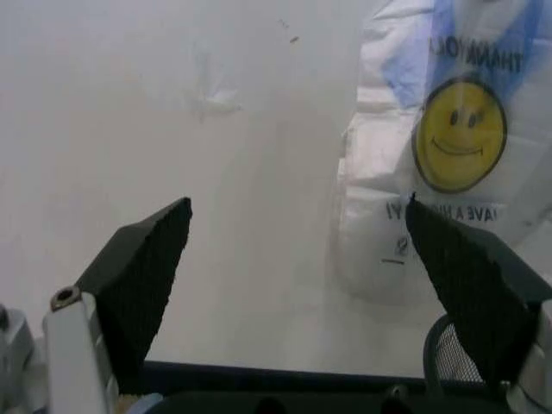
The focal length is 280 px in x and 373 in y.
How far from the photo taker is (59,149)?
0.382 metres

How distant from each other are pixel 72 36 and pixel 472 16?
20.28 inches

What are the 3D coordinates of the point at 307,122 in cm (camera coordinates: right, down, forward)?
(4.5, -9.2, 39.6)

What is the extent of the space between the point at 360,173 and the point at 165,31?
0.966ft

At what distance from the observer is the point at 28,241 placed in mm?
407

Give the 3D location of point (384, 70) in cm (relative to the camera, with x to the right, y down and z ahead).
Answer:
(14.4, -13.8, 37.0)

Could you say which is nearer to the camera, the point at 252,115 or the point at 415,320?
the point at 252,115

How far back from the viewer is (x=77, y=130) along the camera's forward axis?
378 mm

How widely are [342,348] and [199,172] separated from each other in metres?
0.324

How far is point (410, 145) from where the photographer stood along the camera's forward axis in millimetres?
360

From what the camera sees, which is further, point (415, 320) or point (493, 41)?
point (415, 320)

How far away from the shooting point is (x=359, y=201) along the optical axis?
0.378 m

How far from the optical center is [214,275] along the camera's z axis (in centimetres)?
43.5

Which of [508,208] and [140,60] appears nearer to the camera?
[140,60]

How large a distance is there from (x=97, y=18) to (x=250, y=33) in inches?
7.66

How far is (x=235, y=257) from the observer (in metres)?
0.431

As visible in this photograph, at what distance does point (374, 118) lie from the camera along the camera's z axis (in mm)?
377

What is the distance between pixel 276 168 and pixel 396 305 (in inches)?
10.45

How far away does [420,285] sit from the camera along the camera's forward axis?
0.397 metres

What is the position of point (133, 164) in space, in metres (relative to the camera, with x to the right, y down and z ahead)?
(-0.202, -0.047, 0.392)

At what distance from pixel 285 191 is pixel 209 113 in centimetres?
13.6
